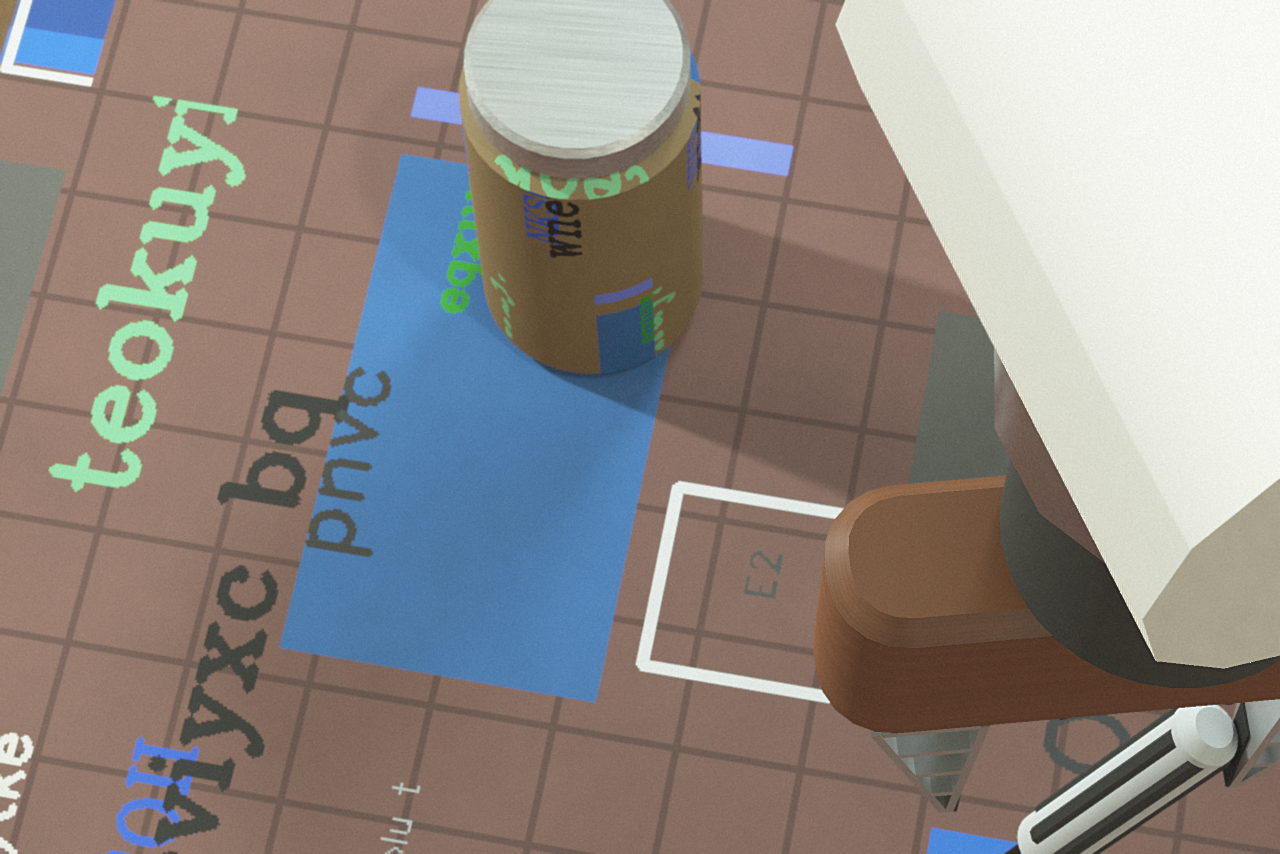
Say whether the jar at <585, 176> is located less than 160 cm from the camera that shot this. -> Yes
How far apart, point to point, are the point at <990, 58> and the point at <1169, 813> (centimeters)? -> 49.8 cm
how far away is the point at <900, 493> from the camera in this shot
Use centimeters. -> 70.5 cm
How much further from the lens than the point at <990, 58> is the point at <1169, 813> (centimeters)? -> 46.1 cm
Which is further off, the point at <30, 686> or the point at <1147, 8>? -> The point at <30, 686>
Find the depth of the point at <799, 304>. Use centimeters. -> 108.7 cm
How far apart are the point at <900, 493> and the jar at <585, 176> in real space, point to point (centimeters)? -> 28.2 cm
